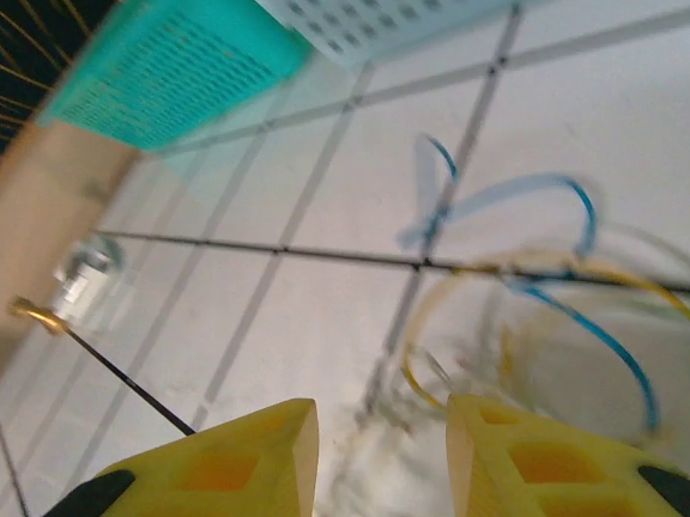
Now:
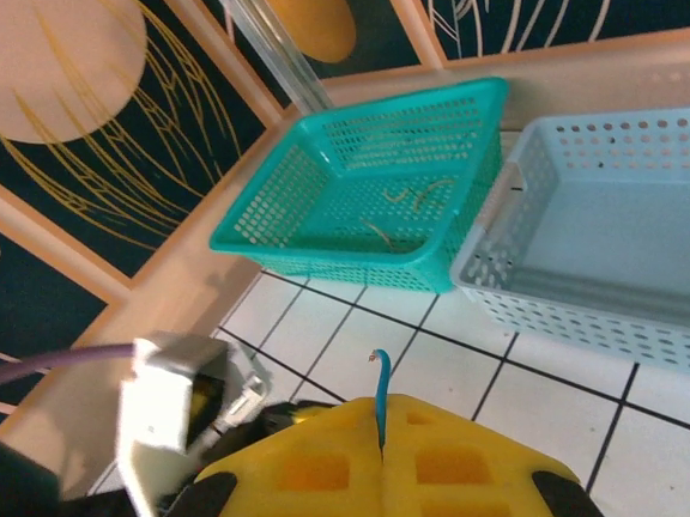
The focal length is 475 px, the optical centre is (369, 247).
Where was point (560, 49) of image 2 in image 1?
out of view
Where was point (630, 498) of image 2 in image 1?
[509, 178]
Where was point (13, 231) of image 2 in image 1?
out of view
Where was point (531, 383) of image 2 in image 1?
[381, 112]
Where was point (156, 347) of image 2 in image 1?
moved
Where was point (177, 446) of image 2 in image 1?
out of view
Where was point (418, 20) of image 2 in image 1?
out of view
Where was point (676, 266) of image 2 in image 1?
out of view
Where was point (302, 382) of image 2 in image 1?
[149, 244]
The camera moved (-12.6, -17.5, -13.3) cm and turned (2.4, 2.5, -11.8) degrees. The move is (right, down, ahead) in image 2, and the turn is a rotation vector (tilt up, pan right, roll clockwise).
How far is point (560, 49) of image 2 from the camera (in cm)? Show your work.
Match in image 1: out of view, so can't triangulate
Estimated depth ≈ 48.9 cm
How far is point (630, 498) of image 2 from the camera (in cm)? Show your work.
Match in image 1: (509, 178)
Lens distortion: small
Corrected for the turn = (509, 178) rotated by (-2.4, -2.5, 11.8) degrees = (495, 226)
Parallax in y = 226 - 498 = -272 px
Pixels from centre = 226 - 247 = -21 px
Depth = (focal length · move down - pixels from centre · move ahead) / parallax = (475 · (-17.5) - (-21) · (-13.3)) / (-272) = (-8312.5 - 279.3) / (-272) = -8591.8 / (-272) = 31.6 cm
